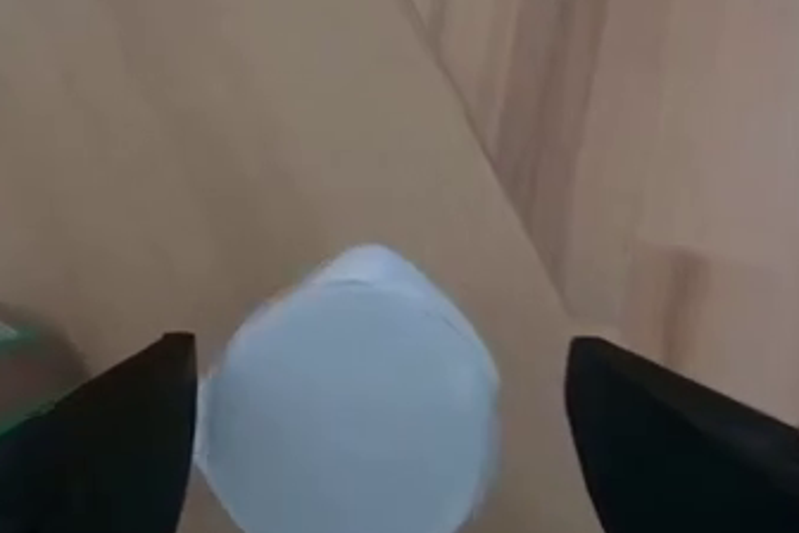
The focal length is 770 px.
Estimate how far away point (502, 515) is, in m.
0.184
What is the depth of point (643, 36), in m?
0.237
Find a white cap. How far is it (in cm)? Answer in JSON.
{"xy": [345, 450], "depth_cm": 10.3}
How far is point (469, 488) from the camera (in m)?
0.103
